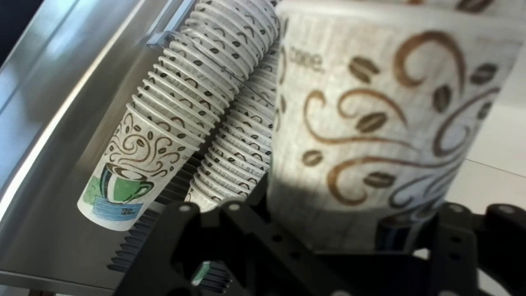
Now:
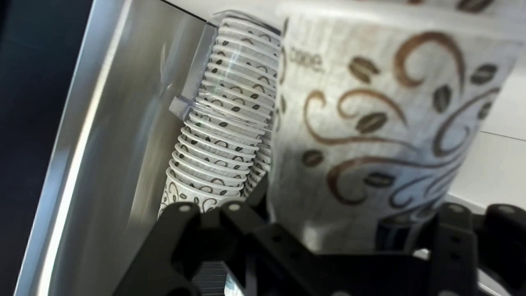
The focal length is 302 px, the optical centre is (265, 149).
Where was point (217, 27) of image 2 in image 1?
out of view
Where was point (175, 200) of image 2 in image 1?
[127, 131]
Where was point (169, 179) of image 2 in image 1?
[128, 110]
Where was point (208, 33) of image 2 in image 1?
out of view
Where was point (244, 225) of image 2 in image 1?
on the gripper
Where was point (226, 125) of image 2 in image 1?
[201, 64]
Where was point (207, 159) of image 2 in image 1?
[172, 94]
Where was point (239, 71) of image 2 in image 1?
[227, 13]
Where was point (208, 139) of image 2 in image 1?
[178, 74]
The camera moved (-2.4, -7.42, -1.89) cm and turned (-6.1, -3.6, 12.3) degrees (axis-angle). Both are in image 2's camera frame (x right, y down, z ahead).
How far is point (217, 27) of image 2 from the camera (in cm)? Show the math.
In image 1: out of view, so can't triangulate
Estimated depth ≈ 31.1 cm
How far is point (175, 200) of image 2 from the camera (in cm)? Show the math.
In image 1: (127, 131)
Lens distortion: small
Corrected for the turn = (127, 131) rotated by (6.1, 3.6, -12.3) degrees = (144, 127)
Disparity in y = 127 − 200 = -73 px
Pixels from centre = 127 − 149 = -22 px
Depth = (focal length × move down − pixels from centre × move ahead) / disparity = (302 × (-7.42) − (-22) × (-1.89)) / (-73) = (-2240.84 − 41.58) / (-73) = -2282.42 / (-73) = 31.3 cm
